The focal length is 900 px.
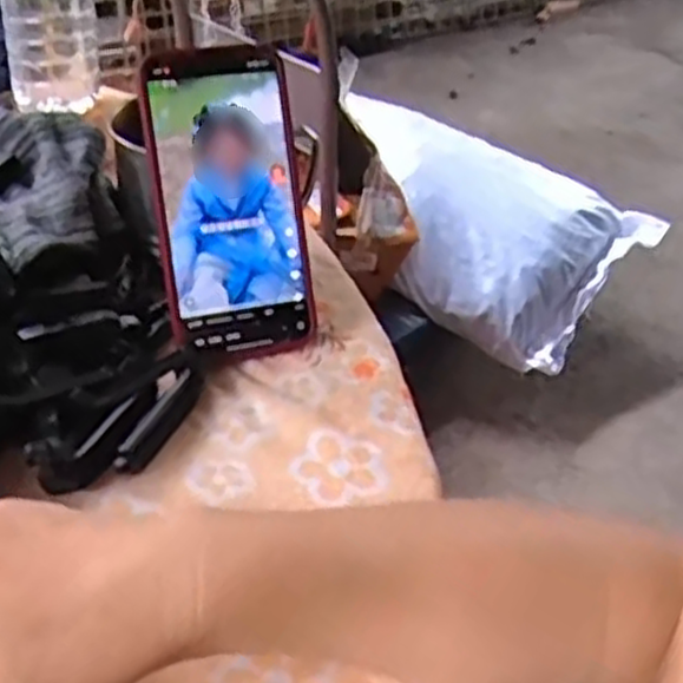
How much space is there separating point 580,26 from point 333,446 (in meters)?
2.501

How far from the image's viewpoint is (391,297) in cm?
149.4

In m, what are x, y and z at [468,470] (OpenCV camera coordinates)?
(0.198, 0.200, 1.430)

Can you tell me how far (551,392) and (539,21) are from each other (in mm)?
1337

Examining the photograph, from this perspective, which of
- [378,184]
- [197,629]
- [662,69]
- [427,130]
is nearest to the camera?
[197,629]

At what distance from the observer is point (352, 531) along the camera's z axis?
1.106 feet

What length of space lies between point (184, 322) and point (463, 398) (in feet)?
3.634

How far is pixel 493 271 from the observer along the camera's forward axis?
1.482 meters

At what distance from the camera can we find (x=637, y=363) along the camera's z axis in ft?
5.464

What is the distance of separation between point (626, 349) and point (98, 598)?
151.5 cm

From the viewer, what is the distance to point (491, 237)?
1497 mm

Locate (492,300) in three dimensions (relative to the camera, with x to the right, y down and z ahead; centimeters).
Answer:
(24.5, -6.8, 147.8)

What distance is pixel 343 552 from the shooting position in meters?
0.327

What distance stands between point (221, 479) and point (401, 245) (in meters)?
0.974

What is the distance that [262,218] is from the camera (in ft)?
1.558

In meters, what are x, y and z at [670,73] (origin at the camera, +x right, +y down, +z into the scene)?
(0.863, -0.704, 2.377)

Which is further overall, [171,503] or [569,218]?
[569,218]

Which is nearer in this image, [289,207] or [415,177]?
[289,207]

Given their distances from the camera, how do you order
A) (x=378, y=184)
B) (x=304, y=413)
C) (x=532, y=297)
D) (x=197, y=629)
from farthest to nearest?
(x=532, y=297), (x=378, y=184), (x=304, y=413), (x=197, y=629)

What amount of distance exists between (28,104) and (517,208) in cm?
99.5

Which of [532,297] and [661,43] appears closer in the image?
[532,297]

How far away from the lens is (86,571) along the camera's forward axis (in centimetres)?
28.8

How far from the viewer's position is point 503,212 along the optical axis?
1.516 meters
